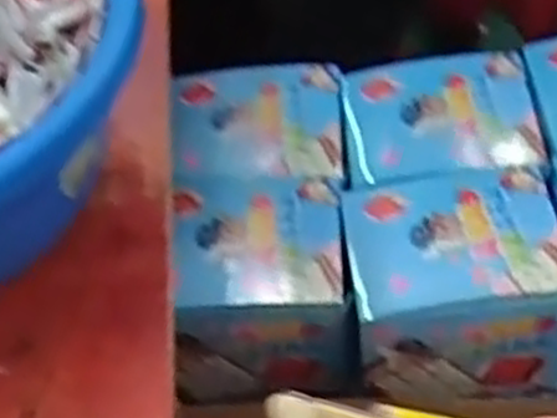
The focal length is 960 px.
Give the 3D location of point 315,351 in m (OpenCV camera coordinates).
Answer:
(0.029, 0.114, 0.764)

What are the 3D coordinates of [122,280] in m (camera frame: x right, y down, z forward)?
(-0.090, 0.041, 0.552)

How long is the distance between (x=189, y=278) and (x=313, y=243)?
0.103 meters

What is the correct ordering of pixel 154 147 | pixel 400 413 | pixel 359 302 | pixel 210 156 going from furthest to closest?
pixel 210 156, pixel 359 302, pixel 154 147, pixel 400 413

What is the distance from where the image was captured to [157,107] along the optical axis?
0.650 m

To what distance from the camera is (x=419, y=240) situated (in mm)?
762

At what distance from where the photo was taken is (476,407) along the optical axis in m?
0.749

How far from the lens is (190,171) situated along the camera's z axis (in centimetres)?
83.1

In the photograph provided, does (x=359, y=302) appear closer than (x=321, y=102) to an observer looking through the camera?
Yes

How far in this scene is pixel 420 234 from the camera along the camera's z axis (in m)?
0.766

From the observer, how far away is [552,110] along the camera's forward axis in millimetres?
845

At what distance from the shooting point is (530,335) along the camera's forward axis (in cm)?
73.8

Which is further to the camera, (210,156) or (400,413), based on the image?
(210,156)

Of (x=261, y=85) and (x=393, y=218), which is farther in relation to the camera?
(x=261, y=85)

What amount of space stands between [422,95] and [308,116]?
10.3cm

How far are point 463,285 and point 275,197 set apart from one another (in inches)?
6.82

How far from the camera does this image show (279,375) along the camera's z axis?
0.782 metres

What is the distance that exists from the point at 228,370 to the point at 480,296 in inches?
8.35

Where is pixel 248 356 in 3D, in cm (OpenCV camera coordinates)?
(-2.5, 11.9, 76.6)

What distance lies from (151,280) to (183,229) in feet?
0.752

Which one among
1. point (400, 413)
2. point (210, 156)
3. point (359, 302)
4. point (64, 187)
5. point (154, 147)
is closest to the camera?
point (400, 413)

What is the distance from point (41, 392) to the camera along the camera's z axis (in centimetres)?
49.8

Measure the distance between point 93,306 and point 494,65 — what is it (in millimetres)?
485
